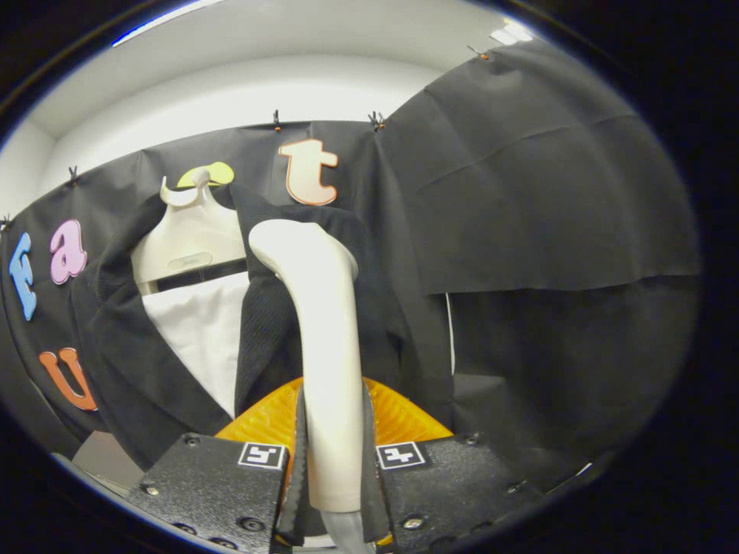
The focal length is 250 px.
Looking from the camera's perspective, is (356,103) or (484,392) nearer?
(484,392)

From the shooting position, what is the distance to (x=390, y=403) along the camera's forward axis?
10.4 cm

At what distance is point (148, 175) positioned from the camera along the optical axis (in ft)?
1.46

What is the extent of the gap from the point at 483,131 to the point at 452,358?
2.820 feet

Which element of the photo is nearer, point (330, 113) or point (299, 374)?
point (299, 374)

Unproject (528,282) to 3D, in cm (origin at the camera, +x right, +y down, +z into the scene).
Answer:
(37.5, 1.1, 49.2)

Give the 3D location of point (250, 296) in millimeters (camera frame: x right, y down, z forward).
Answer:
(-100, 19, 193)

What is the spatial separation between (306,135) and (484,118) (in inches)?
25.15

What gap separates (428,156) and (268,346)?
0.75 metres

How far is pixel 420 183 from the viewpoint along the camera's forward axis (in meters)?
0.74

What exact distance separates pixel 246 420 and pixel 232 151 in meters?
0.84

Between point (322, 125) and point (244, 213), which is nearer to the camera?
point (244, 213)

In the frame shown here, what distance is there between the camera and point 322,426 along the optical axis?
89mm

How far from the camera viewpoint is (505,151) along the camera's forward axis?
43.9 cm

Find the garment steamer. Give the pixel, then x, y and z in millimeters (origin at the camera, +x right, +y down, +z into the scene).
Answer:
(323, 338), at (-22, 35, 117)

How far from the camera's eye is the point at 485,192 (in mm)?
542

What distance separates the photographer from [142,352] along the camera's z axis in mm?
140

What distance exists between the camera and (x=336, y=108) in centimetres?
80.7

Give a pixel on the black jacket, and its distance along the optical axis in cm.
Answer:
(160,362), 14.9 cm
